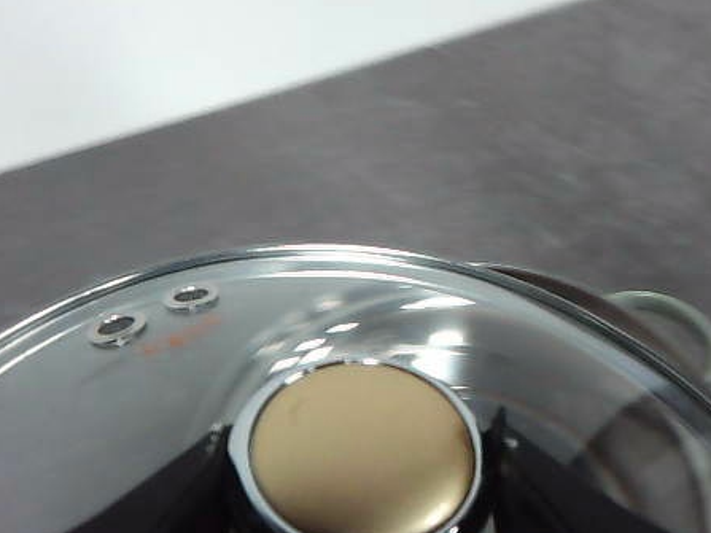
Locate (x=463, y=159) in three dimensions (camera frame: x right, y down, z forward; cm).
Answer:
(10.4, -10.2, 69.8)

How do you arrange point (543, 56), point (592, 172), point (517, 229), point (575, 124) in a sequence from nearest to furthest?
point (517, 229)
point (592, 172)
point (575, 124)
point (543, 56)

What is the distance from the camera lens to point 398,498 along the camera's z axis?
10.6cm

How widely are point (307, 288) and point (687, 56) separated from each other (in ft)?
2.50

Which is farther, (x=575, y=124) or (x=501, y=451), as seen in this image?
(x=575, y=124)

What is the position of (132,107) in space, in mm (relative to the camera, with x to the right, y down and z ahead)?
(-214, -153, 707)

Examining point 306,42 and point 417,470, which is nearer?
point 417,470

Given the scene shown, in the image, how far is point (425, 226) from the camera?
63.1cm

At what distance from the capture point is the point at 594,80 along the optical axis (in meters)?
0.79

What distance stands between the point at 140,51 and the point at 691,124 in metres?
0.53

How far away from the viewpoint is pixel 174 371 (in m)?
0.17

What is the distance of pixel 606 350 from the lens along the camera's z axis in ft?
0.59

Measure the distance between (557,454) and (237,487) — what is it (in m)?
0.08

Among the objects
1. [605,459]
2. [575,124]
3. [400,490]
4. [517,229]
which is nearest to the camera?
[400,490]

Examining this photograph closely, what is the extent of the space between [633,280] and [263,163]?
36.2cm

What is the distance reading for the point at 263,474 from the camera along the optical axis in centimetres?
10.9

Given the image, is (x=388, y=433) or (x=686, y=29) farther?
(x=686, y=29)

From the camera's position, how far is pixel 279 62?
743mm

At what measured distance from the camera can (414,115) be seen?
0.76 metres

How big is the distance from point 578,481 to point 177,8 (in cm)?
65.5

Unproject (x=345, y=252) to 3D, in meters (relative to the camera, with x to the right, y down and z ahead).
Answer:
(-0.003, -0.004, 0.201)

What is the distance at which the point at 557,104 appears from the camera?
29.84 inches

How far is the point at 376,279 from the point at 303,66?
603mm
